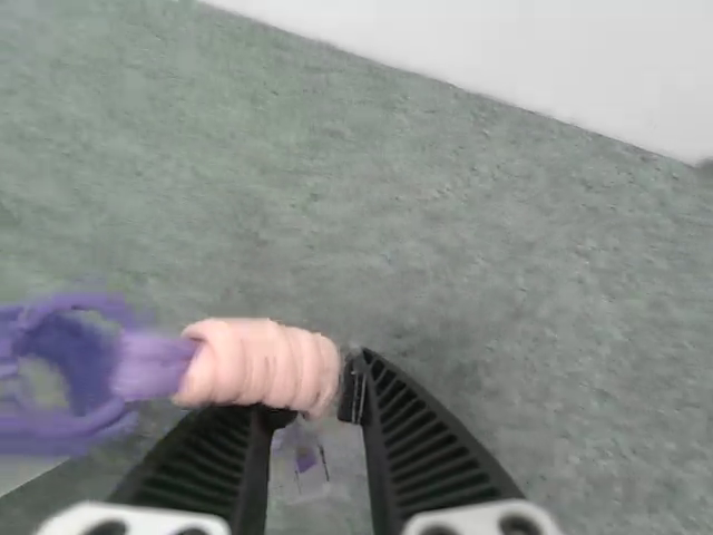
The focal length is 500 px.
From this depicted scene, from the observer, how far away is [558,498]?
28.9cm

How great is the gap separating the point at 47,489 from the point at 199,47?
0.940 feet

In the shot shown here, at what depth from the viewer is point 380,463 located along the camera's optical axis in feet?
0.30

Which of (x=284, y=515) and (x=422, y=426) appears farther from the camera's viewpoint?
(x=284, y=515)

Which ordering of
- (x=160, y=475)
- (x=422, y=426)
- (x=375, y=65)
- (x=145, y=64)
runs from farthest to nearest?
(x=375, y=65) > (x=145, y=64) > (x=422, y=426) > (x=160, y=475)

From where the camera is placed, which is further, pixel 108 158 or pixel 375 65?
pixel 375 65

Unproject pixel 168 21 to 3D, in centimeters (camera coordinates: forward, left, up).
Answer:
(35.6, 14.0, 17.4)

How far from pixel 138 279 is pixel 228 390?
0.20 m

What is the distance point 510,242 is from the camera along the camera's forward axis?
14.09 inches

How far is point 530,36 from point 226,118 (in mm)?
226

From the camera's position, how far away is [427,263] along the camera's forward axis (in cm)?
33.1

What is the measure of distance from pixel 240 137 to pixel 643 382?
0.32m

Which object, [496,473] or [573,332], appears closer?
[496,473]

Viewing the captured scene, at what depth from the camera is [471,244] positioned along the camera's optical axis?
0.35m

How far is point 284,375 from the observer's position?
0.10 meters

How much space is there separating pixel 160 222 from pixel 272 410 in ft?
0.72

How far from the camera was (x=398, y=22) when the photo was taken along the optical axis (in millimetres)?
381

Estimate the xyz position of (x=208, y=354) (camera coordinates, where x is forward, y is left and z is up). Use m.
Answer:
(0.094, 0.030, -0.016)

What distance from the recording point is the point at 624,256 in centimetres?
38.2

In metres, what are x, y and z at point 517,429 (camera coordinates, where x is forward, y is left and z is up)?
(0.299, -0.089, -0.096)

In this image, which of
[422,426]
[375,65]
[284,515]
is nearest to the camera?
[422,426]

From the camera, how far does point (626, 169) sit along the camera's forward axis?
16.68 inches

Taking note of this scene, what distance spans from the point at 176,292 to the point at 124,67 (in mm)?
163
